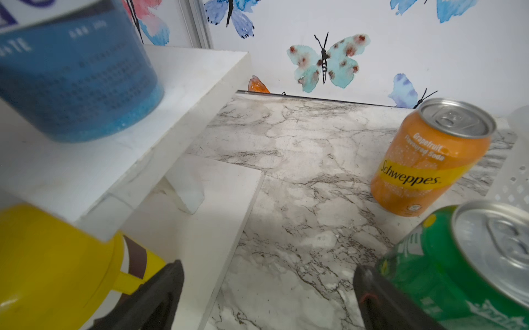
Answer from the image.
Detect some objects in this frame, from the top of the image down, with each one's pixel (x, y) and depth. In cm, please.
1. blue container: [77, 71], 7.5 cm
2. orange soda can: [438, 142], 15.1 cm

